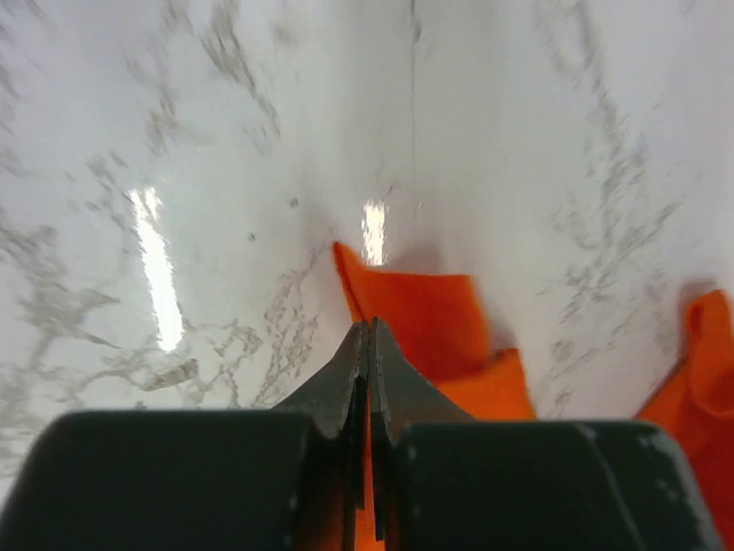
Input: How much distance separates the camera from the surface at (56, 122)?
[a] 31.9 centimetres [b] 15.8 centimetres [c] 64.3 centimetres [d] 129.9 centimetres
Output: [b]
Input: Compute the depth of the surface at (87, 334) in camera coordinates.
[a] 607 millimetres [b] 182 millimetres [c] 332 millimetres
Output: [b]
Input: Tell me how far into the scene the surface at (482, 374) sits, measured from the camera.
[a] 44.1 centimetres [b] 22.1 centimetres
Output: [b]
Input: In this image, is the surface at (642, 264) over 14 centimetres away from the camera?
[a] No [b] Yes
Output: [b]
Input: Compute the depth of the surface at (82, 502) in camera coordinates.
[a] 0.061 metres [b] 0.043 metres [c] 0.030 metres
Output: [c]
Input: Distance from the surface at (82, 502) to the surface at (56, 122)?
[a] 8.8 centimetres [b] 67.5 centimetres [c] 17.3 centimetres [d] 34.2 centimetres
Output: [c]
